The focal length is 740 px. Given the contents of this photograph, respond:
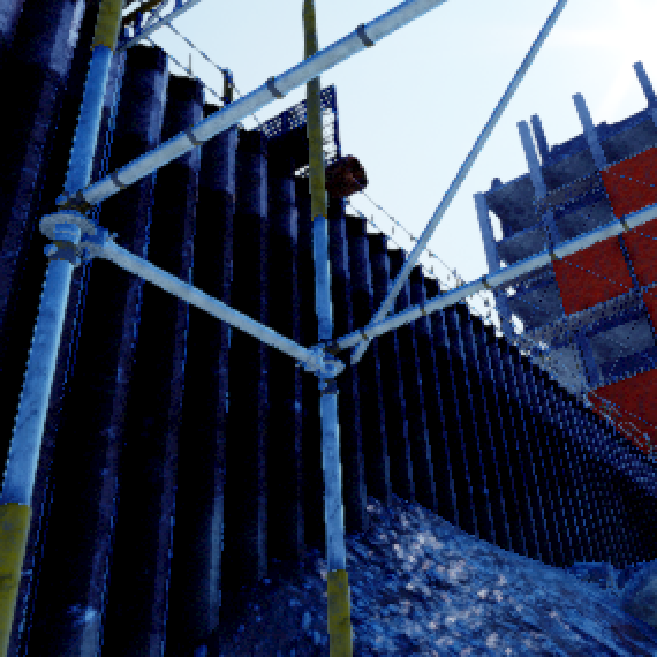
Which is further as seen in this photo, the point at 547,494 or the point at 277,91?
the point at 547,494

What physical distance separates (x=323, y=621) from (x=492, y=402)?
6495 millimetres

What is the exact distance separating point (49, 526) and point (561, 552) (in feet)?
28.9

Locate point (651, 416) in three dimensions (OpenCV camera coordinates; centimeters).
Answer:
(1472, 396, 3196)

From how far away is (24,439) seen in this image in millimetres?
2384

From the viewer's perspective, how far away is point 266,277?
770cm

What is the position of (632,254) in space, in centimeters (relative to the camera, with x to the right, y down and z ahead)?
(1555, -377, 3530)

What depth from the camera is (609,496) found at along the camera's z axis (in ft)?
50.1

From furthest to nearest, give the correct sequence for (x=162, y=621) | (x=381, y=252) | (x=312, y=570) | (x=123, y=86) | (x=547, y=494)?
1. (x=547, y=494)
2. (x=381, y=252)
3. (x=123, y=86)
4. (x=312, y=570)
5. (x=162, y=621)

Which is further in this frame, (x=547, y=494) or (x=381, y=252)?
(x=547, y=494)

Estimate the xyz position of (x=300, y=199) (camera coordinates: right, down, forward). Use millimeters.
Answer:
(-279, -1611, 9108)

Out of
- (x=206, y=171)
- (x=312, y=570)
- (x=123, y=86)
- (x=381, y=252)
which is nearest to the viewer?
(x=312, y=570)

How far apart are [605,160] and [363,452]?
38032mm

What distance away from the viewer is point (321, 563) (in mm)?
6665

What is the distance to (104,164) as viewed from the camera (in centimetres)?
650

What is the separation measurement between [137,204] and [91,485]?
2412 mm

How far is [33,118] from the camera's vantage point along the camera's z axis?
5963mm

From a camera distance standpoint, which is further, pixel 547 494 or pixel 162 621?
pixel 547 494

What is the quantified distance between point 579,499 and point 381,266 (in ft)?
22.1

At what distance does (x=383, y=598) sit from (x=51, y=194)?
4155mm

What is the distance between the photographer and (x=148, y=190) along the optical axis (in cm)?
672

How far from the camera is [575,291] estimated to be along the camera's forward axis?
3667 centimetres

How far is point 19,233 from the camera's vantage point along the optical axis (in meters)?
5.50
